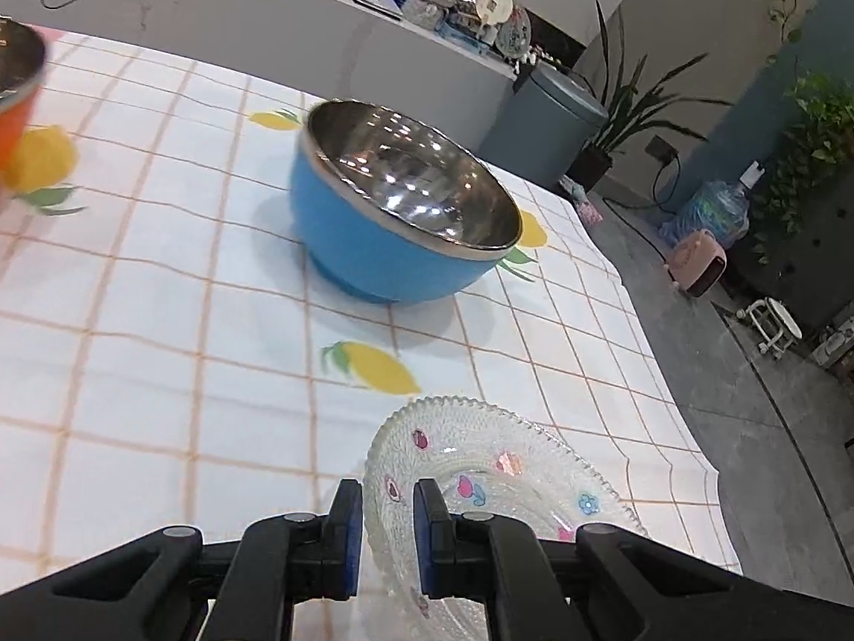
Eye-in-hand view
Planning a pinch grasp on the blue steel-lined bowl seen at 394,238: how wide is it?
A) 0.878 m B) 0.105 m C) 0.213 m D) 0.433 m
B
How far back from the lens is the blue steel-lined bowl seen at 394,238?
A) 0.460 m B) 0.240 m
B
